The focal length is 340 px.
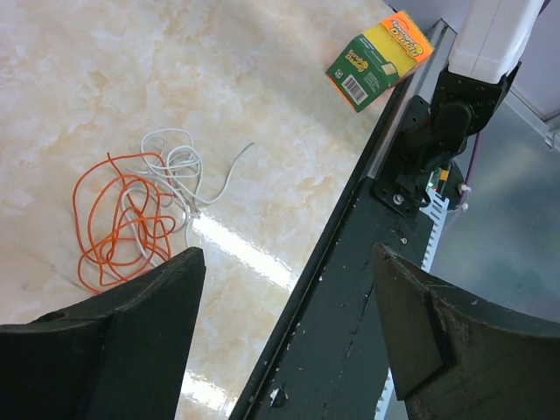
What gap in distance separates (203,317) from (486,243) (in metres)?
0.404

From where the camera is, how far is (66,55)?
0.323 meters

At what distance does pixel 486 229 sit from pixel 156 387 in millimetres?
513

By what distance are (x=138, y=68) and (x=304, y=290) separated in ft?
0.940

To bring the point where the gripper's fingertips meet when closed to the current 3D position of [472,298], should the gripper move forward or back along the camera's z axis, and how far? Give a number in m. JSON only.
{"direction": "back", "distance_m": 0.061}

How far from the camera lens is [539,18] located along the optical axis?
1.820ft

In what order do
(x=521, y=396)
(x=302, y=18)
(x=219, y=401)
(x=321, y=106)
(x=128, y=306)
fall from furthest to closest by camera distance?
(x=302, y=18) > (x=321, y=106) > (x=219, y=401) > (x=128, y=306) > (x=521, y=396)

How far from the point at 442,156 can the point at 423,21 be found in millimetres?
359

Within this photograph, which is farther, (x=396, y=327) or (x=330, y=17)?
(x=330, y=17)

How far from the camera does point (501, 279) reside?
1.551ft

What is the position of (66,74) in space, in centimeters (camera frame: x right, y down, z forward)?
(-20.6, -12.8, 31.8)

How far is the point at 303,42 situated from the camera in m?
0.457

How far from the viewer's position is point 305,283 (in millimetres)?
359

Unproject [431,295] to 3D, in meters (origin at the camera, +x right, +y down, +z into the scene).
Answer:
(0.039, 0.022, 0.089)

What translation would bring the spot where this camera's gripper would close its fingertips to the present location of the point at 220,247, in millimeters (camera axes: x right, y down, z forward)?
(-63, 16, 182)

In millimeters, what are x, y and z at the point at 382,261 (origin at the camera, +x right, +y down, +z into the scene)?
(38, 19, 131)

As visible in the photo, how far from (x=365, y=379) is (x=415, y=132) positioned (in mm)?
297

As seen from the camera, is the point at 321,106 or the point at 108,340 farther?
the point at 321,106

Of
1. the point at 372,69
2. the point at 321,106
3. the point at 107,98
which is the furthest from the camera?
the point at 321,106

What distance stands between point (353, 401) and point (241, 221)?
0.686 feet

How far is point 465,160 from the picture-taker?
1.710ft

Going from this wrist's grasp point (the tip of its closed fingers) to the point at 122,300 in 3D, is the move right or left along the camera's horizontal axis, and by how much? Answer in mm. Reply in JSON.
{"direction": "left", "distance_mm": 42}

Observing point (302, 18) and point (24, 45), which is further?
point (302, 18)

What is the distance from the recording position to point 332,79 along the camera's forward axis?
1.486 feet

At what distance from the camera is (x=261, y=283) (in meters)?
0.338

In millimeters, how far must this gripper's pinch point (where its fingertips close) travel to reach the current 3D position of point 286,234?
215

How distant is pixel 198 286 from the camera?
0.454ft
